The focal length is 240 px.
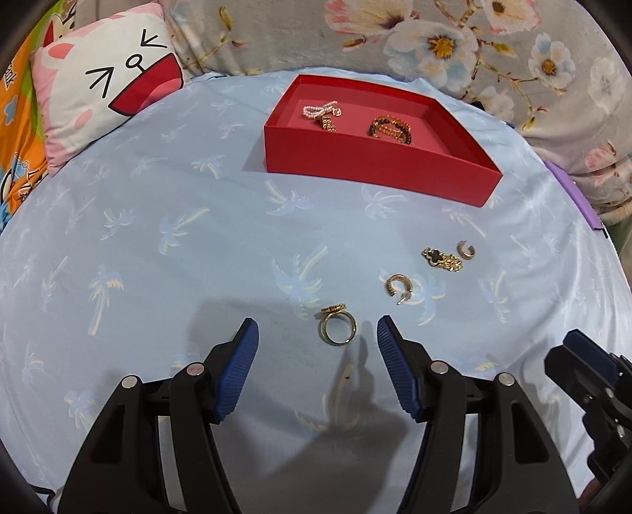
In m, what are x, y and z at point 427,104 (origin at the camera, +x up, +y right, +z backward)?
(0.267, 0.195, -0.333)

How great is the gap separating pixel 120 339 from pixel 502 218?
1.228 ft

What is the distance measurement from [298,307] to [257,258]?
0.044 m

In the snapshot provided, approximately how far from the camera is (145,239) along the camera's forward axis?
0.522 ft

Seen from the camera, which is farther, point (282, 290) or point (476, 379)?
point (282, 290)

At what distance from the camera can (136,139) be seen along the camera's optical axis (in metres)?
0.264

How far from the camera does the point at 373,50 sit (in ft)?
1.252

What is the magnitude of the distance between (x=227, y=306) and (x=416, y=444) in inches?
5.35

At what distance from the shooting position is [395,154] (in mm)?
191

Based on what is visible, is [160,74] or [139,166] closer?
[139,166]

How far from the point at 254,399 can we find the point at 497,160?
0.476 meters

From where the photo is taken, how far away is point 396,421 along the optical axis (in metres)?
0.103

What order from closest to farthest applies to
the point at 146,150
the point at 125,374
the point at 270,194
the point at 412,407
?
the point at 412,407, the point at 125,374, the point at 270,194, the point at 146,150

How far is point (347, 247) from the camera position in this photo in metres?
0.172

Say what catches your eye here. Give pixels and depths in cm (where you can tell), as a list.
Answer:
- red box (374,163): 20.1 cm
- cat-face cushion (107,90)
- gold hoop earring (399,287)
- gold ring (337,325)
- beaded bracelet (390,129)
- pearl bracelet (318,111)

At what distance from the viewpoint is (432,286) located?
15.8 centimetres

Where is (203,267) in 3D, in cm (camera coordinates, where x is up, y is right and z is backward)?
(-0.7, -7.5, -15.1)

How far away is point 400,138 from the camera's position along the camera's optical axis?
0.952 feet
